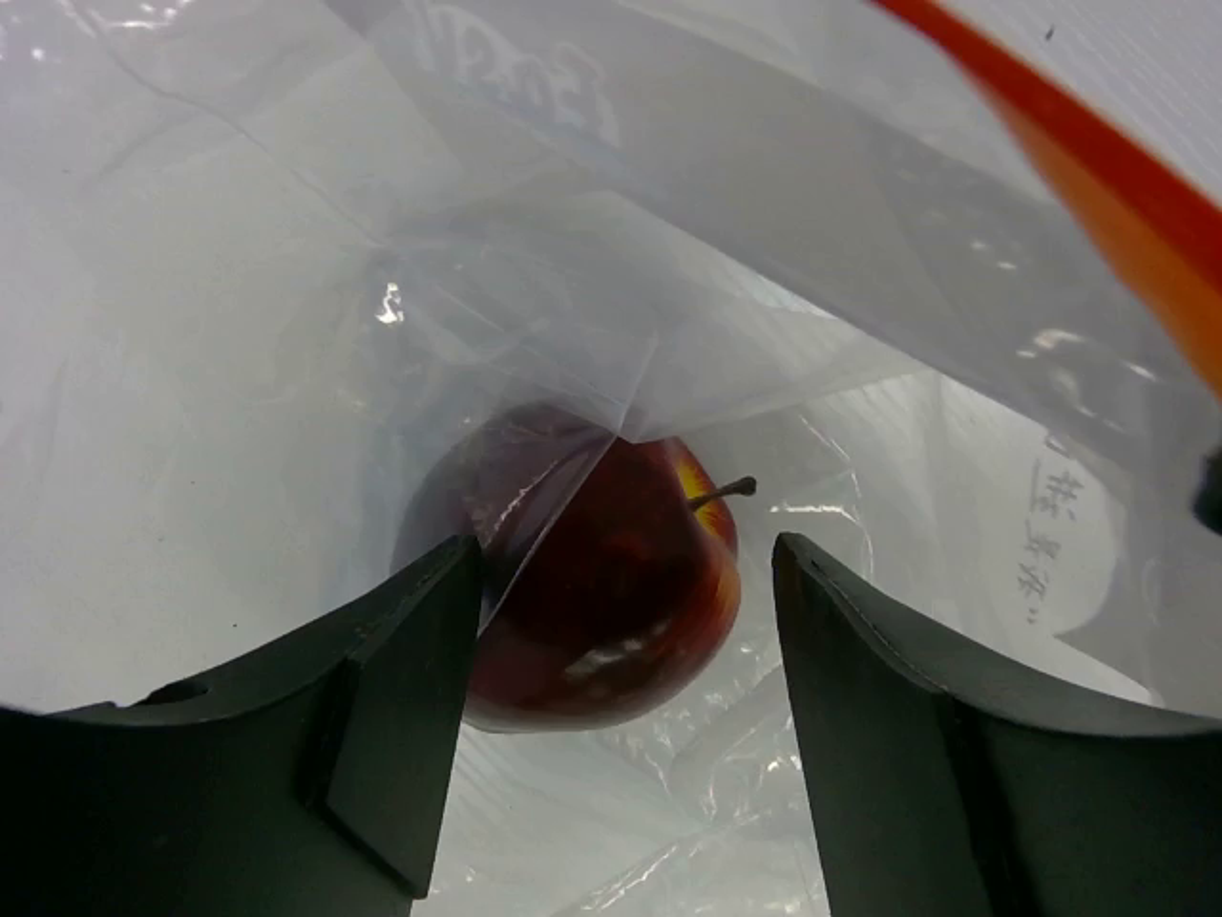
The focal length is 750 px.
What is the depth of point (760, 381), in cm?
21.4
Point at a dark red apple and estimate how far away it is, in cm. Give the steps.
Pixel: (617, 610)
Edge pixels: (552, 728), (591, 425)
Size in the image = √((591 − 552)² + (728 − 425)²) = 305 px
Actual size ≈ 6.2 cm
Distance from the camera = focal length × actual size / size in the image = 750 × 6.2 / 305 = 15.2 cm
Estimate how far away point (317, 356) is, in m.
0.21
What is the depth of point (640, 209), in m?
0.21
